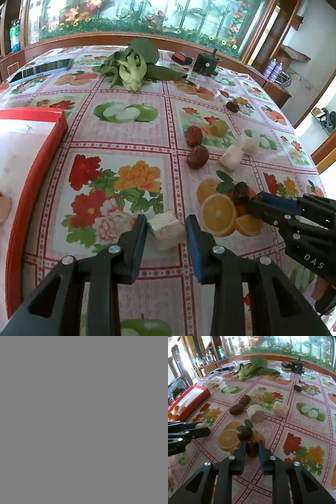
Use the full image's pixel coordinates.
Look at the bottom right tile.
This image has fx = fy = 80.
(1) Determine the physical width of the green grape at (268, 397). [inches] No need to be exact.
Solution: 1 inch
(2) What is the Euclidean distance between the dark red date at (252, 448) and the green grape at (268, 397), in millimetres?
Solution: 115 millimetres
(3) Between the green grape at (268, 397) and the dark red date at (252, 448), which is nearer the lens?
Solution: the dark red date
